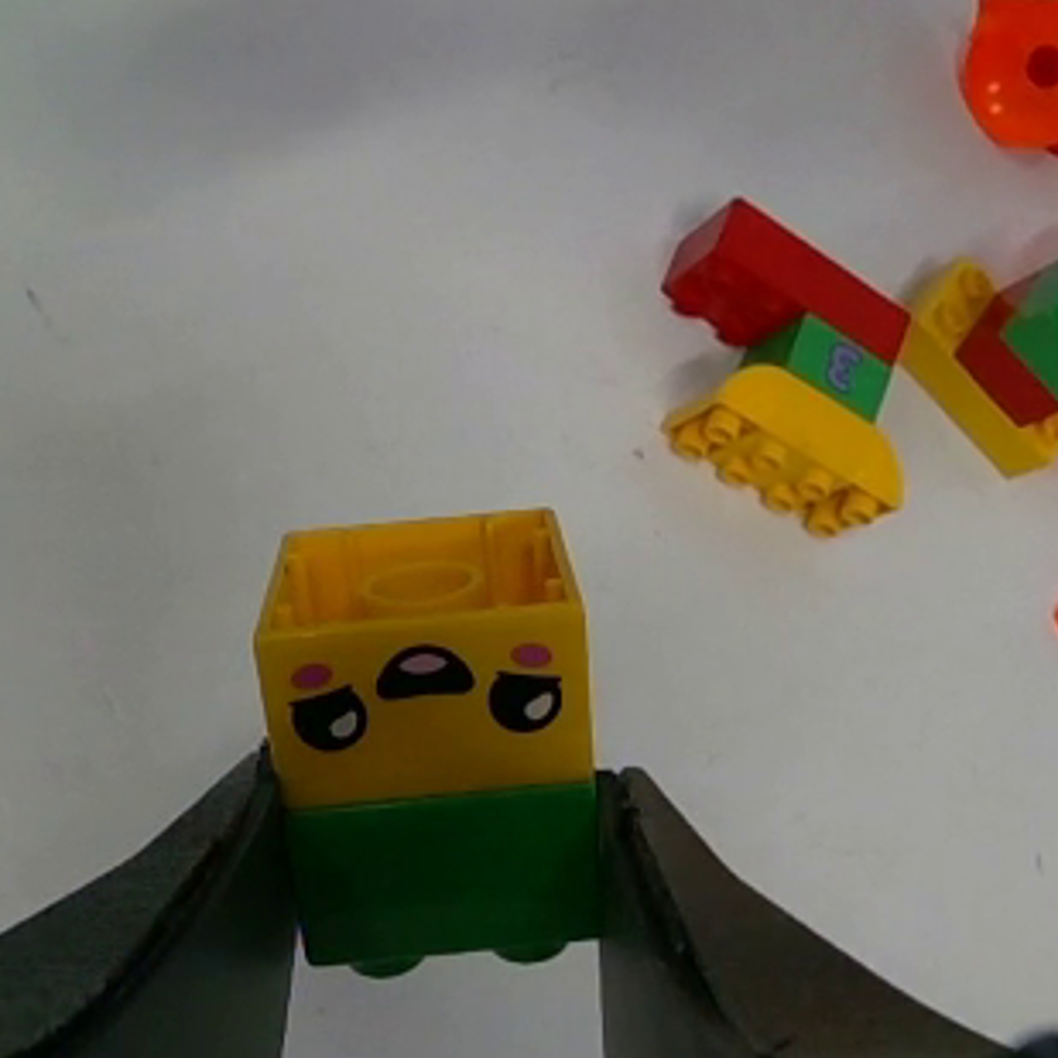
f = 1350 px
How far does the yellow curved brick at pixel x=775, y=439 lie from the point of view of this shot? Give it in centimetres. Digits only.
36.2
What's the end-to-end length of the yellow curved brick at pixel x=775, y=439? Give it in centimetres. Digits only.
6.2
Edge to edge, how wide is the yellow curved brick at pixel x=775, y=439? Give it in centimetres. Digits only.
3.6
